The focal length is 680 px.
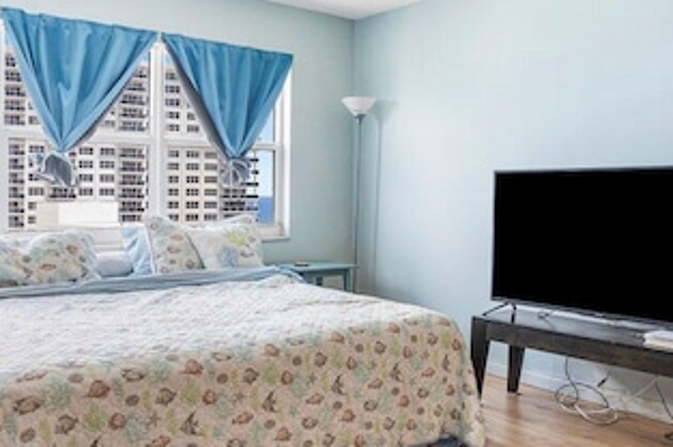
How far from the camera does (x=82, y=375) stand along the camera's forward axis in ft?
6.73

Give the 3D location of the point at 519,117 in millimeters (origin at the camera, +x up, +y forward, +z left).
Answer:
(649, 4139, -1113)

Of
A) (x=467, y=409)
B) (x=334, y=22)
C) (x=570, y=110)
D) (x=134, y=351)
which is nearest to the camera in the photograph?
(x=134, y=351)

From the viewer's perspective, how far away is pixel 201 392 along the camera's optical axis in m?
2.26

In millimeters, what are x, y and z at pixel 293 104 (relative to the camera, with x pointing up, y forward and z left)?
(888, 5063, 319)

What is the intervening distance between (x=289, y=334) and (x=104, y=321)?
78cm

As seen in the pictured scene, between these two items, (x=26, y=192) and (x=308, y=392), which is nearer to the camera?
(x=308, y=392)

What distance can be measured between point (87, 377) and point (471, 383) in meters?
1.66

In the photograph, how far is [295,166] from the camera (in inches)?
200

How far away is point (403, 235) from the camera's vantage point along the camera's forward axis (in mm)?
4958

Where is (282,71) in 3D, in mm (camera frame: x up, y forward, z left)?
(1087, 4883, 384)

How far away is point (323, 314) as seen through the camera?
9.56ft

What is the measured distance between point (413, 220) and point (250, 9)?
188 cm

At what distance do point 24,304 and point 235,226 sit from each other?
1.44 meters

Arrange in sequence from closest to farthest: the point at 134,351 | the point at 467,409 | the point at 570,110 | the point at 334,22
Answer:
the point at 134,351, the point at 467,409, the point at 570,110, the point at 334,22

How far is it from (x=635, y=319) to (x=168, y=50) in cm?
320

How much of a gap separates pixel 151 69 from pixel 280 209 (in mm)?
1362

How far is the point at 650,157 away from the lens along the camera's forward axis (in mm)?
3520

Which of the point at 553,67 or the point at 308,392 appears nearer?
the point at 308,392

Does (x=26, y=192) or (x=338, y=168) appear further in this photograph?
(x=338, y=168)

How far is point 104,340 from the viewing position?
7.82 feet

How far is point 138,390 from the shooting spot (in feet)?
6.99

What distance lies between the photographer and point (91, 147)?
4.25 metres
